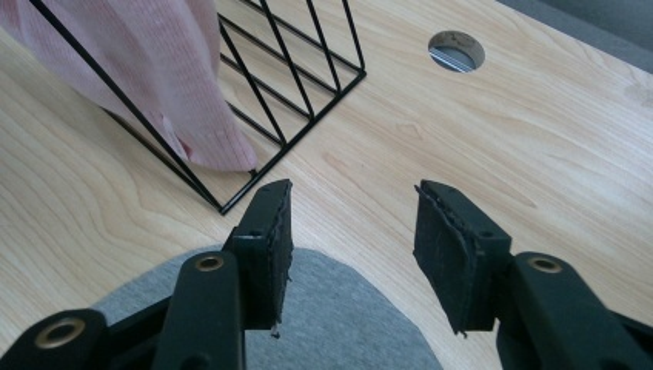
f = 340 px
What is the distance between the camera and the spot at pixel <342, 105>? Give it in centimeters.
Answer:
26.1 centimeters
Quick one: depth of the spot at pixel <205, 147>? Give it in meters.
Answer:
0.205 meters
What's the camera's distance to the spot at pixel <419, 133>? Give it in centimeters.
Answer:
25.3 centimeters
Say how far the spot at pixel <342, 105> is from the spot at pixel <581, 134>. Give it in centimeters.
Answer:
18.7 centimeters
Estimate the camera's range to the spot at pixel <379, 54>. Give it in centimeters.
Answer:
28.6 centimeters
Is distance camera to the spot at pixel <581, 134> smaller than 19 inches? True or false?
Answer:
true
